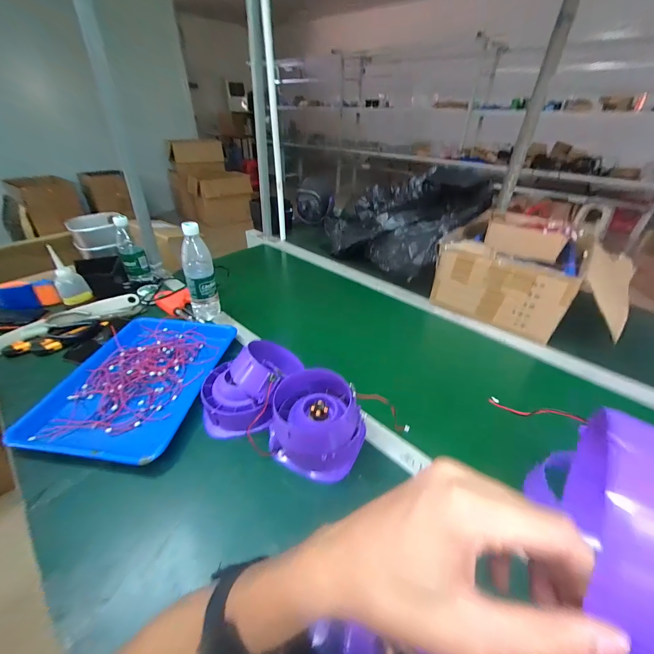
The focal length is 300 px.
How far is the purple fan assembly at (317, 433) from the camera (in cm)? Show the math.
Endpoints: (317, 368), (317, 482)
Actual size ~ 18.0 cm
Size in pixels = 482 - 368 = 114 px
Depth = focal length * actual size / size in pixels = 300 * 18.0 / 114 = 47.4 cm
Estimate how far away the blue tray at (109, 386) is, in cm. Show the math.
Endpoints: (5, 441), (235, 329)
Actual size ~ 49.3 cm
Size in pixels = sqrt((235 - 5)**2 + (441 - 329)**2) = 256 px
Depth = focal length * actual size / size in pixels = 300 * 49.3 / 256 = 57.8 cm
